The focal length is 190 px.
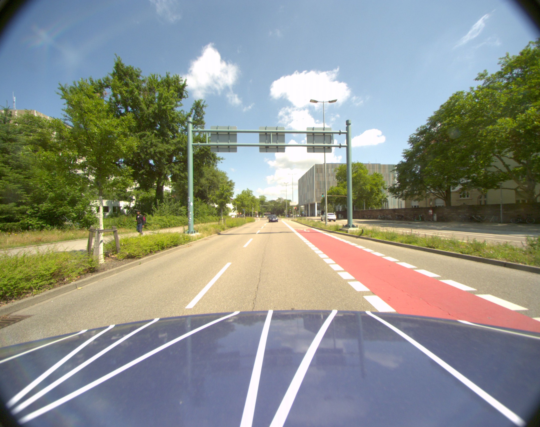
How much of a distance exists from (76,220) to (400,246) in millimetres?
19481

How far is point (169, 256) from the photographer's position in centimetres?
804

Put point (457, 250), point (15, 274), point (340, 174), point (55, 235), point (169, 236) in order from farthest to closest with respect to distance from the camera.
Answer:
point (340, 174) → point (55, 235) → point (169, 236) → point (457, 250) → point (15, 274)

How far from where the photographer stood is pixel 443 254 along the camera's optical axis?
6.31 metres

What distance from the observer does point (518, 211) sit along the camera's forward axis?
812 inches

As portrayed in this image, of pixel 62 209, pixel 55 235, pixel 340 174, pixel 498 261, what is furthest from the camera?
pixel 340 174

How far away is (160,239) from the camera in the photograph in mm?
8819

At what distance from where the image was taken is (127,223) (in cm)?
1652

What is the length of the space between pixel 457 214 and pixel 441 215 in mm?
2011

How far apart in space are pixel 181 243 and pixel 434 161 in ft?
93.6

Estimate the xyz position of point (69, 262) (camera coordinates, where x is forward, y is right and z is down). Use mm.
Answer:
(4984, -5293, 1236)

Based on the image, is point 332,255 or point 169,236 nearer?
point 332,255

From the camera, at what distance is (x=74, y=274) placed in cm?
466

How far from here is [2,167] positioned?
36.5ft

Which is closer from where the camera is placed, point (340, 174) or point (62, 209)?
point (62, 209)

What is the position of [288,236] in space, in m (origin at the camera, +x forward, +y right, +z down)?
(13.19, 1.22, 1.47)

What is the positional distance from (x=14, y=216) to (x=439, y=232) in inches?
1183

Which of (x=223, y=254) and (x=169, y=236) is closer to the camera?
(x=223, y=254)

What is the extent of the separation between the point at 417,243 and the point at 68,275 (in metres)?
11.2

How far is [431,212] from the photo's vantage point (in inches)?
1153

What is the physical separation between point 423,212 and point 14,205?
44.9m

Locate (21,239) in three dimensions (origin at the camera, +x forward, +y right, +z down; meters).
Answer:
(9.27, -12.19, 1.15)

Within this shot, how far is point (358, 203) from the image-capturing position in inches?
2015
